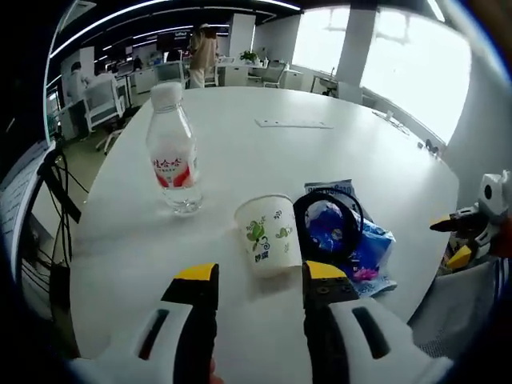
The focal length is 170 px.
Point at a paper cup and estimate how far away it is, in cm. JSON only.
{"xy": [266, 219], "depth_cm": 17.2}
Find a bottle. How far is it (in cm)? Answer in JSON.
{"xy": [171, 139], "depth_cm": 14.3}
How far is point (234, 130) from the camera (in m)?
0.425
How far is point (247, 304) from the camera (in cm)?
15.5
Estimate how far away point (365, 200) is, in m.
0.302
